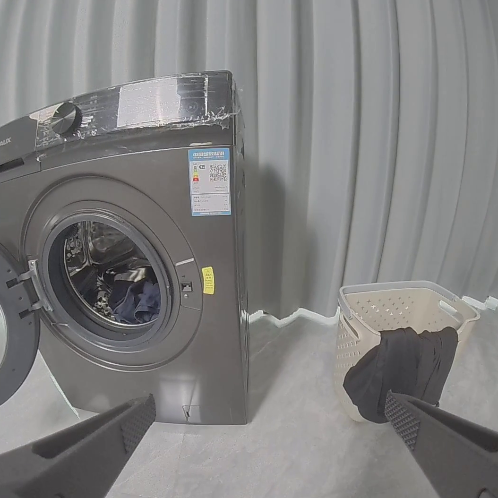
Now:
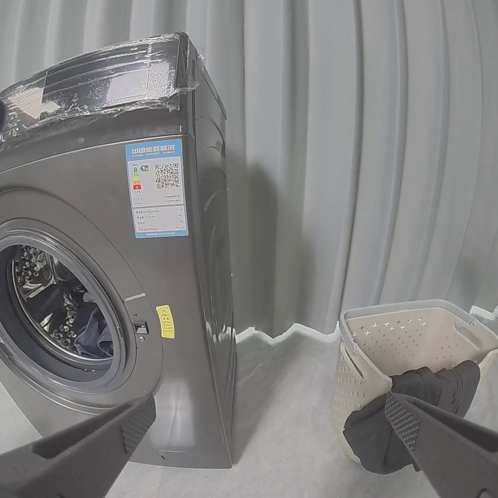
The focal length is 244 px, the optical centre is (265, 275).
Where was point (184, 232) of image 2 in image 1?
[228, 212]
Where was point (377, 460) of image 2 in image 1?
[372, 406]
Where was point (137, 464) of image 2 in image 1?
[161, 424]
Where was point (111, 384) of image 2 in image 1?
[153, 339]
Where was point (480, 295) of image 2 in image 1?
[471, 286]
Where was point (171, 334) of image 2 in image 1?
[211, 291]
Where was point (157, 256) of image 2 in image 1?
[206, 229]
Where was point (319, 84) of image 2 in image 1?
[322, 95]
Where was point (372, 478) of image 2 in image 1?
[369, 432]
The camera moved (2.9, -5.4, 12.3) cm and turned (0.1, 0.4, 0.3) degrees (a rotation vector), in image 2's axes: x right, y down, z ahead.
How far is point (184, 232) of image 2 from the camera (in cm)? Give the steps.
Match in image 1: (228, 212)
Lens distortion: small
Corrected for the turn = (228, 212) rotated by (-0.1, -0.4, -0.3) degrees = (226, 213)
Parallax in x = 226 − 184 = 42 px
Pixels from centre = 226 − 265 = -39 px
Depth = (focal length × move right − pixels from centre × move ahead) ÷ parallax = (244 × 2.9 − (-39) × 12.3) ÷ 42 = (707.6 − (-479.7)) ÷ 42 = 1187.3 ÷ 42 = 28.3 cm
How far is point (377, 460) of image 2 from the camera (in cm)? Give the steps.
Match in image 1: (372, 406)
Lens distortion: too large to triangulate
Depth by eye ≈ 38.4 cm
